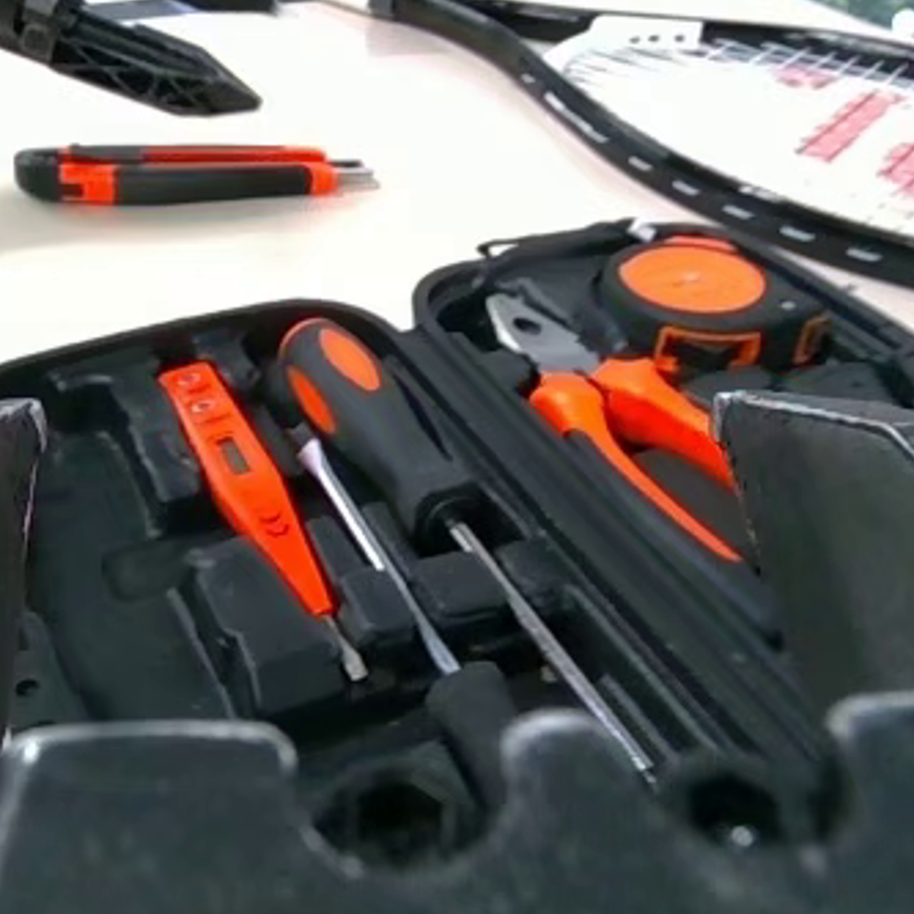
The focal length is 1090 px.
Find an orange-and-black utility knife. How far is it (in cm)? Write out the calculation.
Location: (190, 171)
Endpoints: (15, 177), (371, 177)
Size in pixels = 371 - 15 = 356 px
Physical size: about 15.2 cm
Distance = focal length * physical size / size in pixels = 1090 * 15.2 / 356 = 46.5 cm
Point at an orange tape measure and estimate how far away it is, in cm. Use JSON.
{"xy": [706, 297], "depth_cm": 34.3}
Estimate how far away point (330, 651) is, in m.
0.24
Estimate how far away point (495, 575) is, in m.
0.26
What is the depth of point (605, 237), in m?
0.38
